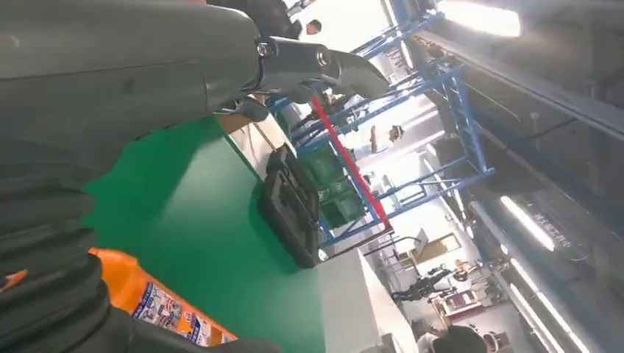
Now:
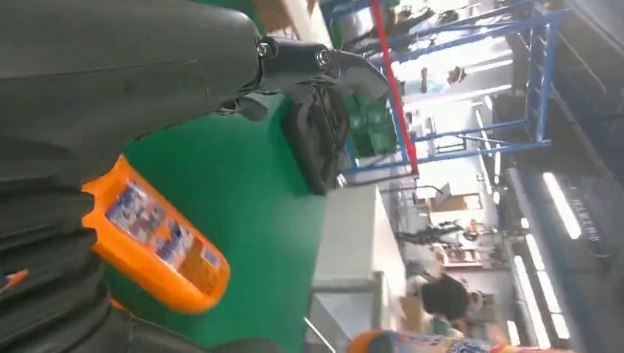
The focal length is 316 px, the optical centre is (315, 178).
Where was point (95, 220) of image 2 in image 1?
hidden
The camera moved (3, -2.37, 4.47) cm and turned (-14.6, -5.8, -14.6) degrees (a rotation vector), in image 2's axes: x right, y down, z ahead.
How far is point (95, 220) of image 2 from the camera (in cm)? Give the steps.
Same point in image 1: hidden, so can't triangulate
Depth by eye ≈ 27.4 cm
